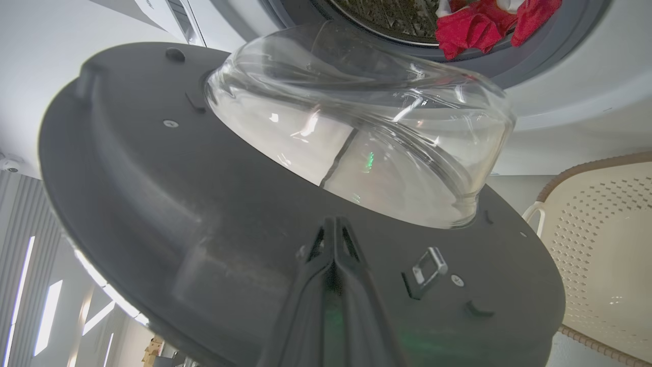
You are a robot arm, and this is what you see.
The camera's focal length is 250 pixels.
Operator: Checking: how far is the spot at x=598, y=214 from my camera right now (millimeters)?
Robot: approx. 345 mm
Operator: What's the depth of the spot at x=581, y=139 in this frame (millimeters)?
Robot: approx. 335 mm
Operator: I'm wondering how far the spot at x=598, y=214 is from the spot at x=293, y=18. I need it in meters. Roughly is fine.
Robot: approx. 0.51 m
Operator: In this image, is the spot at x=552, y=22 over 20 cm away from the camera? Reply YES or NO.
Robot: YES
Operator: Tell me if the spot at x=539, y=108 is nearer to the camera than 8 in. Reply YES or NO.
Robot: NO
